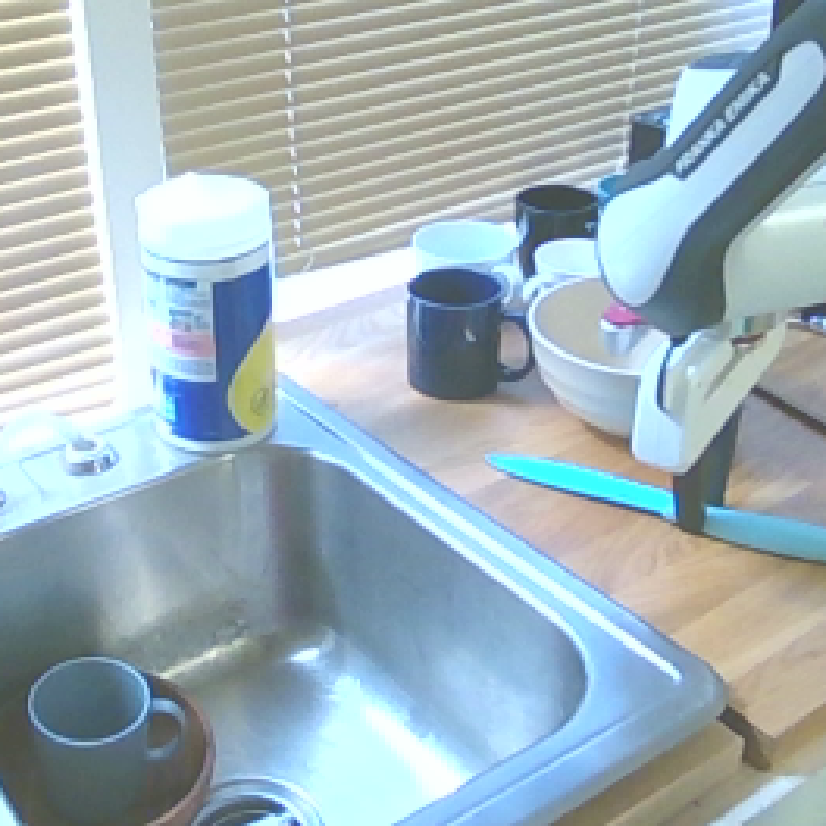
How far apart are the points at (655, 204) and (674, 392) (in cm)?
16.8
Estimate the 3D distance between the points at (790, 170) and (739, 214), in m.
0.039
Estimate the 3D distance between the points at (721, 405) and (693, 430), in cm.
5.1
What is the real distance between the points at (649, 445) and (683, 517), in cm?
12.1
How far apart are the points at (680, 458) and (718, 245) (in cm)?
20.4
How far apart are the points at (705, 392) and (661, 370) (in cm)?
6.0
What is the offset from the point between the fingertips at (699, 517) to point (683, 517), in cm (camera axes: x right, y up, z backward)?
-2.1, 0.6, 2.8
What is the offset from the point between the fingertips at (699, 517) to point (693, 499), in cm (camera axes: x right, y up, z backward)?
-2.0, 2.2, 4.4
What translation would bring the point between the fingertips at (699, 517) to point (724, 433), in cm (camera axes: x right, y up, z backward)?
1.2, 6.4, 1.6
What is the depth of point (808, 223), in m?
0.670
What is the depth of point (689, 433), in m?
0.792
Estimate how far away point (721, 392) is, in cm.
82.8
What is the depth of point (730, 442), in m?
0.898
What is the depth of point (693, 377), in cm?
77.6
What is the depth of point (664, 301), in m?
0.673
